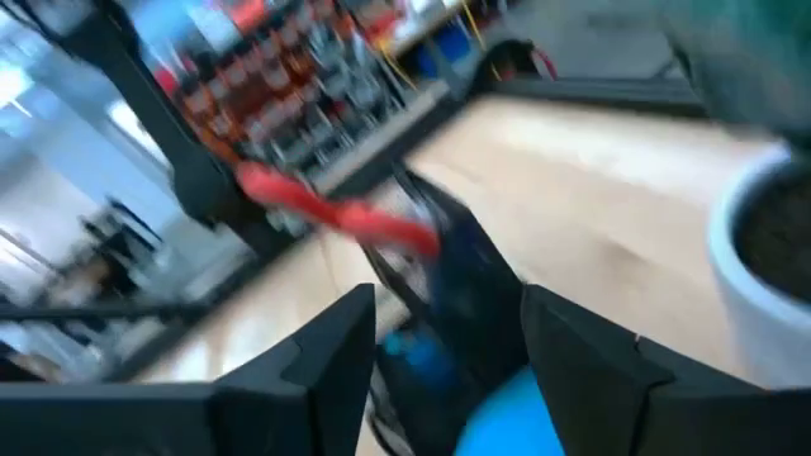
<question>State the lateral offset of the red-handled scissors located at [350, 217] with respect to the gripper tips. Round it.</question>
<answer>Close to 3 centimeters left.</answer>
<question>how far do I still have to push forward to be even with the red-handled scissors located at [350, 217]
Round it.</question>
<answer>4 centimeters or so.</answer>
